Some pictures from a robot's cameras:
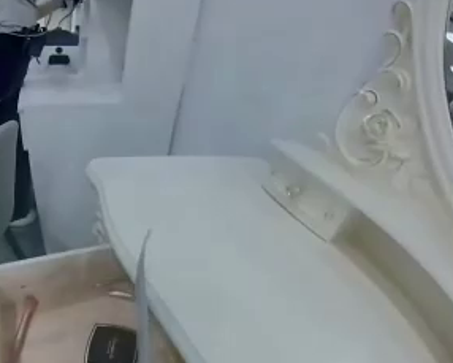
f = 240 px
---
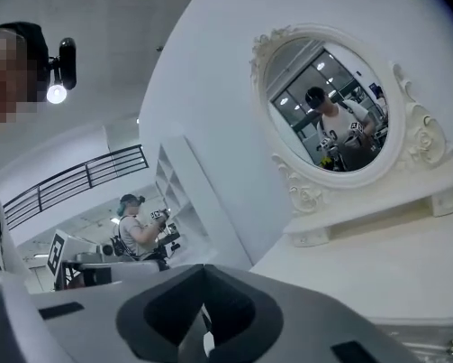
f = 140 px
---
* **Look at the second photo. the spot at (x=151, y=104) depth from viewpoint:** 1.75 meters
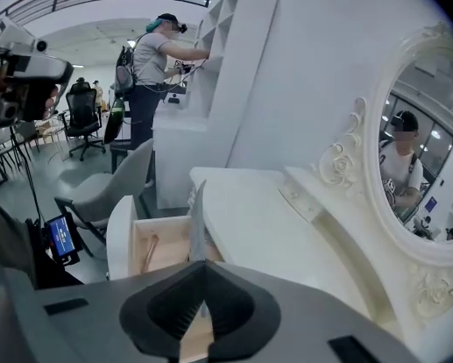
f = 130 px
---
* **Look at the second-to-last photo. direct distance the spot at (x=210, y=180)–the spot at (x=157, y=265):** 1.12 meters
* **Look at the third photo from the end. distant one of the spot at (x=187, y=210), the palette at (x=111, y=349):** the spot at (x=187, y=210)
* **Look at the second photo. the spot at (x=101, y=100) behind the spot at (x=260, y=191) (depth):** 1.78 meters
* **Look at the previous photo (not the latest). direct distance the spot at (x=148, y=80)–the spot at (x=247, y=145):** 4.35 meters
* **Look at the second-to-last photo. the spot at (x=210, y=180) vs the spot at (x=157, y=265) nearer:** the spot at (x=157, y=265)
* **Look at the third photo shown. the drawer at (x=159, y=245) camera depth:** 0.32 meters
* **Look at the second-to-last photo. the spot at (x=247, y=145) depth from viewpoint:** 0.80 meters
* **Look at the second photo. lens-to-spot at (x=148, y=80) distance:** 3.15 meters
